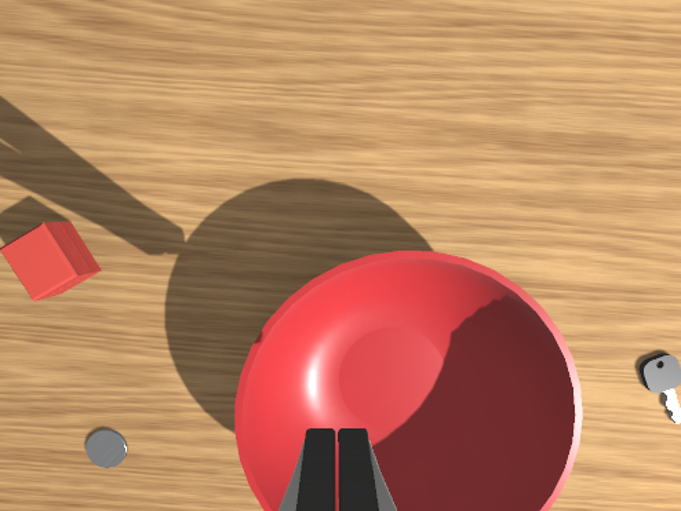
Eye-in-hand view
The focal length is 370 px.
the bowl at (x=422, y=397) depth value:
20 centimeters.
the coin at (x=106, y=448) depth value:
20 centimeters.
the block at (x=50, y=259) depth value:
17 centimeters.
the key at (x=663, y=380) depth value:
20 centimeters.
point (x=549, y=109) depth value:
19 centimeters.
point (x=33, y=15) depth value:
18 centimeters.
